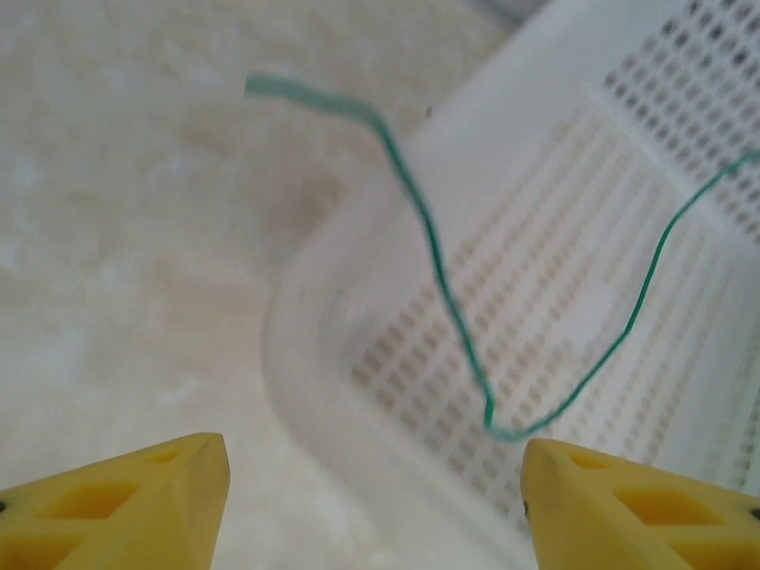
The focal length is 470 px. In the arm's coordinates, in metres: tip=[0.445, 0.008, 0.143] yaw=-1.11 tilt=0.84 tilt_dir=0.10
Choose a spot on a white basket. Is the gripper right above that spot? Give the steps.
White basket: pixel (555, 169)
Spot straight below the gripper: (342, 456)
Offset right in the picture: about 0.164 m
Offset up in the picture: about 0.171 m
Picture right, in the arm's axes = (cos(yaw), sin(yaw)) = (cos(-1.11), sin(-1.11)) = (0.445, -0.896)
Picture up, in the arm's axes = (-sin(yaw), cos(yaw)) = (0.896, 0.445)
Move = offset right * picture right + offset up * picture up = 0.164 * (0.445, -0.896) + 0.171 * (0.896, 0.445) = (0.226, -0.071) m
Goal = tip + move = (0.445, 0.008) + (0.226, -0.071) = (0.671, -0.063) m
Length of the move = sqrt(0.226^2 + (-0.071)^2) = 0.237 m
Lined up (within 0.02 m)? 0.237 >= 0.02, so no
